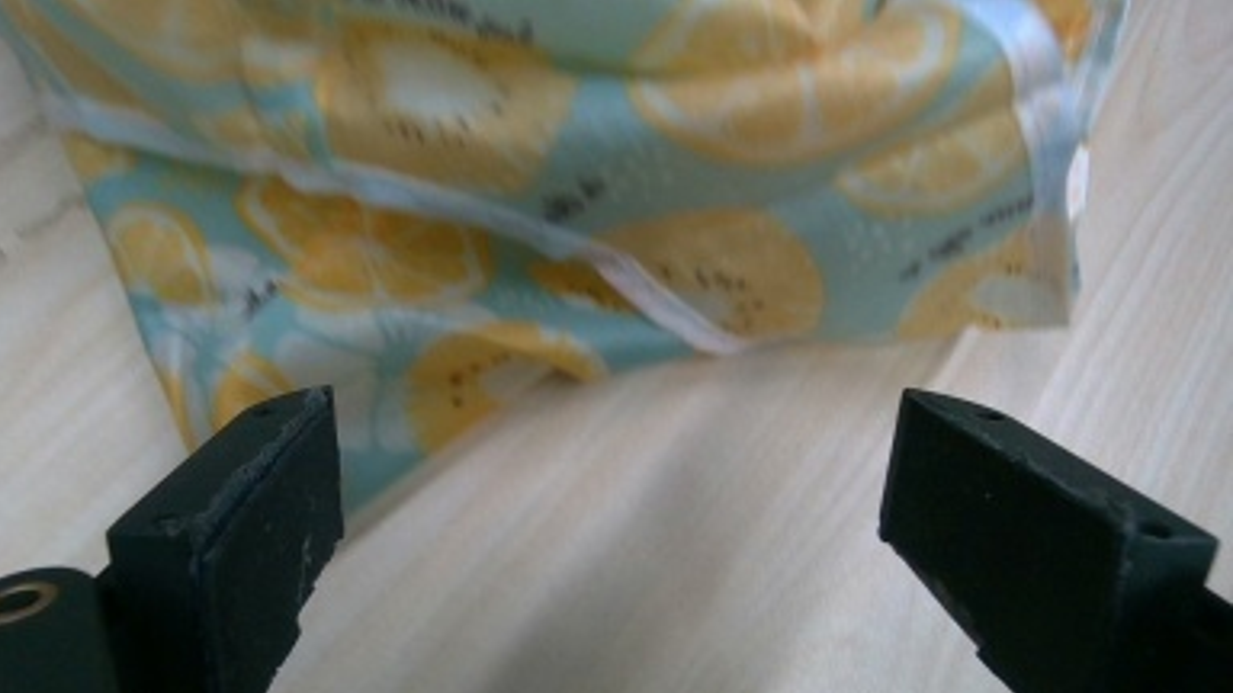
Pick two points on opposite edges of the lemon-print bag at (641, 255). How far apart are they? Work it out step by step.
Real size ≈ 18.4 cm
Opposite edges: (113, 255), (1070, 255)
Size in the image = 1070 − 113 = 957 px
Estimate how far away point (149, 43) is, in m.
0.115
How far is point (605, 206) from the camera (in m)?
0.114
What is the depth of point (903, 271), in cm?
12.5
